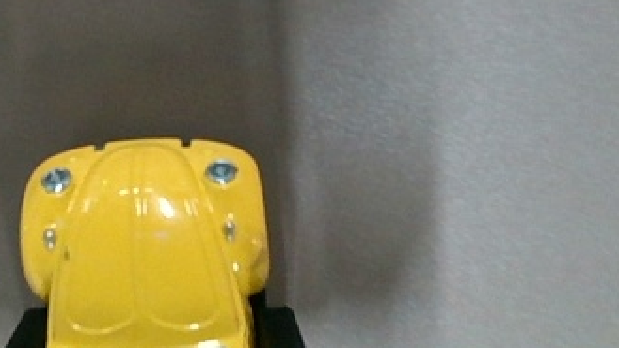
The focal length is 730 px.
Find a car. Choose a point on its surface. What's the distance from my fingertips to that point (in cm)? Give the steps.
Where the fingertips would meet: at (161, 341), depth ≈ 16.4 cm
Car: at (143, 232), depth ≈ 13.0 cm
Forward = object depth − fingertip depth = 13.0 − 16.4 = -3.4 cm
Right of the fingertips ≈ -0.1 cm
Down from the fingertips ≈ -3.2 cm
Total distance = √(forward² + right² + down²) = √((-3.4)² + (-0.1)² + (-3.2)²) = 4.7 cm
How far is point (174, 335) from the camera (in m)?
0.123
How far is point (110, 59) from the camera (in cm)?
15.2
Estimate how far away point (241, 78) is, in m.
0.152
